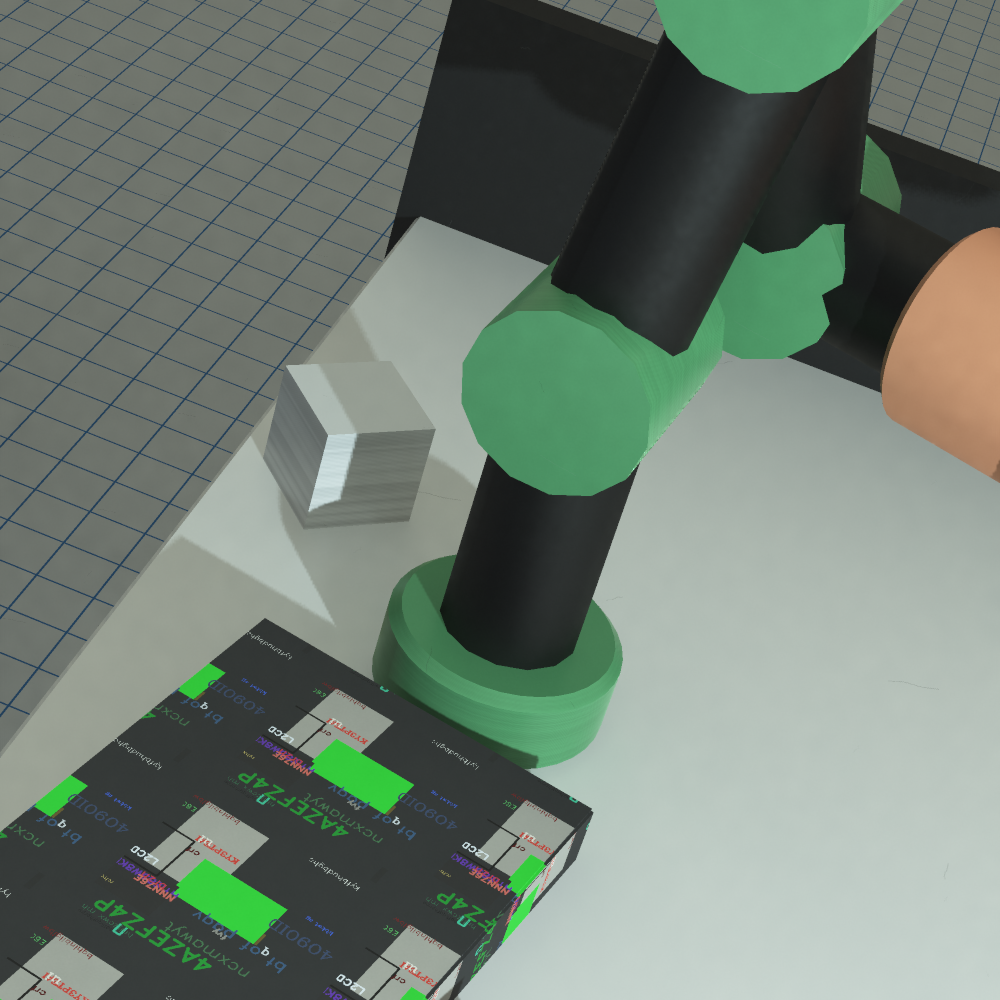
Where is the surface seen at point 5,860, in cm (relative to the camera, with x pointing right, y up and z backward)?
(-15.1, -11.0, -75.3)

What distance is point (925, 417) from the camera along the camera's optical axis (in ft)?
2.682

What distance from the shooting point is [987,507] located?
1.105 metres

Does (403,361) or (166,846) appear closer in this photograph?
(166,846)

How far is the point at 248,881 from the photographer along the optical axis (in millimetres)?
772

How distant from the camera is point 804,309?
0.846 m

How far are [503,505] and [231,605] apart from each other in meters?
0.132

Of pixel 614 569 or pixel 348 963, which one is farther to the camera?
pixel 614 569

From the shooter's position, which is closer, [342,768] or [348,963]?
[348,963]

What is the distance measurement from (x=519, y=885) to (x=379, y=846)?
4.7 centimetres

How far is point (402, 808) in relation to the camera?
2.678 feet

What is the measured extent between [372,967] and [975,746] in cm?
30.8

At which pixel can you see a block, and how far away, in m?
[348, 444], 0.946 m

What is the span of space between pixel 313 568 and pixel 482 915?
203mm

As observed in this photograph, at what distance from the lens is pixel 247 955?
2.451 feet

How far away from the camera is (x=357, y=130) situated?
2774mm

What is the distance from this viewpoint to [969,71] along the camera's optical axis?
3.355 metres

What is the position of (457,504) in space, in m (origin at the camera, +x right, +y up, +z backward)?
(-0.017, -0.002, -1.004)
